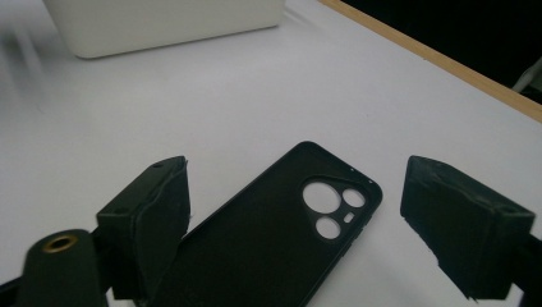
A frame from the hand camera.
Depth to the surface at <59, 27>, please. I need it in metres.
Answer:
0.261
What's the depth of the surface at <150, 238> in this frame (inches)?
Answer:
2.8
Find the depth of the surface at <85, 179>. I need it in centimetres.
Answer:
19.5
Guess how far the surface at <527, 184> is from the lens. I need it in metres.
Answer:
0.249
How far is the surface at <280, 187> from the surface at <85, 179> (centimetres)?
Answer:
14.0
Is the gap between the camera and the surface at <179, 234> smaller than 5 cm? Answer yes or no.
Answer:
no
